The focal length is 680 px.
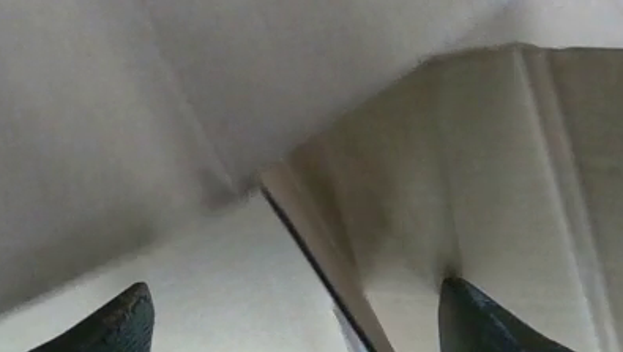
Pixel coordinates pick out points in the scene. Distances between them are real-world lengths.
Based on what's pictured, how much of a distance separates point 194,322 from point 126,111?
6.7 centimetres

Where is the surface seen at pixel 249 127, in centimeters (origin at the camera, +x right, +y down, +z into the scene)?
(-1.6, -1.2, 17.7)

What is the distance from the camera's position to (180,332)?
0.648 feet

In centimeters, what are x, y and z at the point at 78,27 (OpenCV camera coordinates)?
(-5.4, -3.4, 15.9)

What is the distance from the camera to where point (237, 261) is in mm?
195

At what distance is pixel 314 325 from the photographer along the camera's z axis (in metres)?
0.211

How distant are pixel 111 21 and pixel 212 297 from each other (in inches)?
3.24

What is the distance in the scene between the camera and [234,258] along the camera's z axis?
0.639 ft

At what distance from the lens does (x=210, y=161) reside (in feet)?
0.586

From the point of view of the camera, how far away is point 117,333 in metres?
0.114

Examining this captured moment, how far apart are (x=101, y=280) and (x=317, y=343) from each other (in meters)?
0.071

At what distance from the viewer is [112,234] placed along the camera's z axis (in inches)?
7.06

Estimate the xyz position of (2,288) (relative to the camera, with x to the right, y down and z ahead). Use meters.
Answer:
(-0.081, 0.029, 0.175)

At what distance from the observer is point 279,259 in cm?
19.9

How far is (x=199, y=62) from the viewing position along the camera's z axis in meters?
0.168
